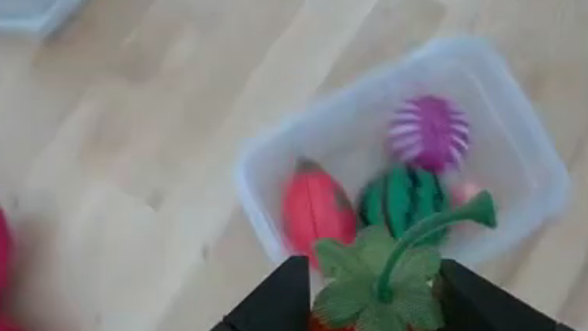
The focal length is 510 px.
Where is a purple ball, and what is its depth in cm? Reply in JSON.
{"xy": [429, 124], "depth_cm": 33.4}
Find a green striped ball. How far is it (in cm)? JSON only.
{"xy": [404, 195], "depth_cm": 30.8}
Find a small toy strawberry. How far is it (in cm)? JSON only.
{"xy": [378, 319], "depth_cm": 9.5}
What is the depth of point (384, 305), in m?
0.10
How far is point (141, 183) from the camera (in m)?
0.36
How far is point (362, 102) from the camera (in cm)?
31.8
